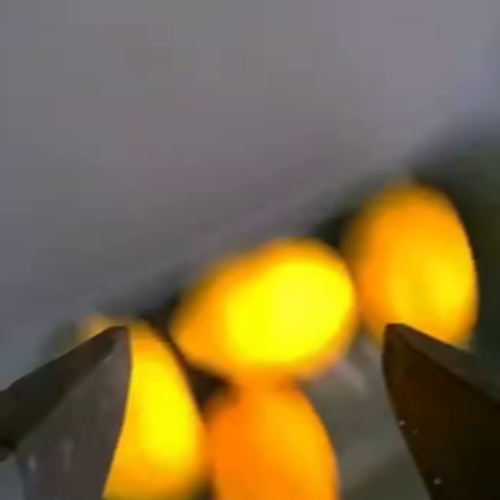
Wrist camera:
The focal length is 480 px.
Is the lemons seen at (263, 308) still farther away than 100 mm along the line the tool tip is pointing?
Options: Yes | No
No
